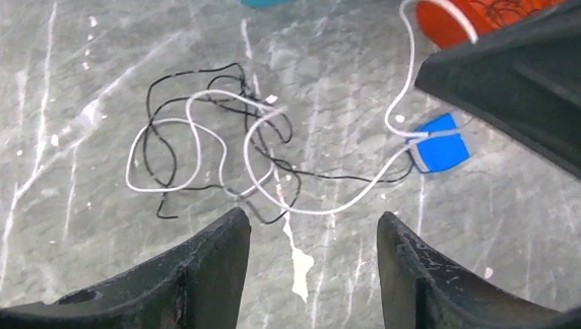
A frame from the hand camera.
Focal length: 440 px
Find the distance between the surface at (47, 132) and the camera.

Close to 0.286m.

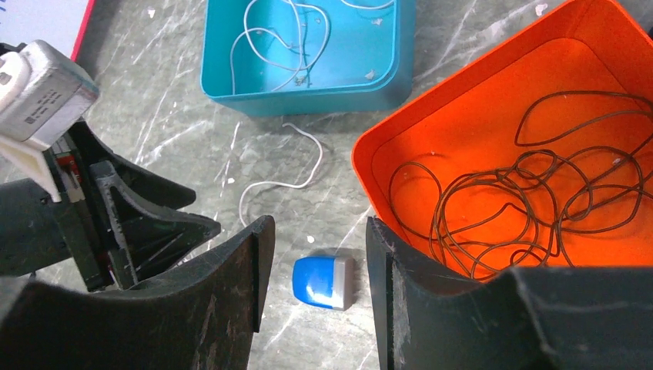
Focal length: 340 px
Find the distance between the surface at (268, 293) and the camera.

Close to 0.331m.

